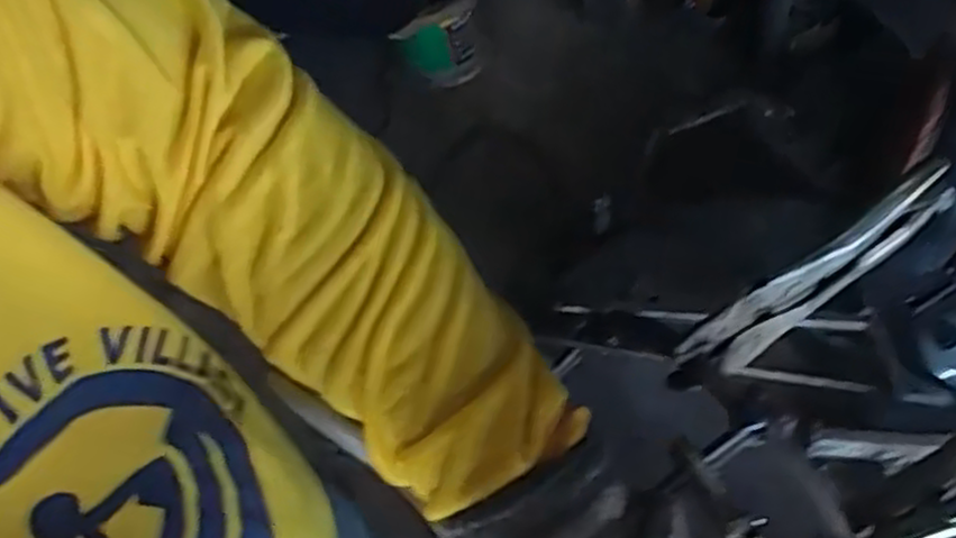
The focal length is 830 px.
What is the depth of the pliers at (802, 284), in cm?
42.1
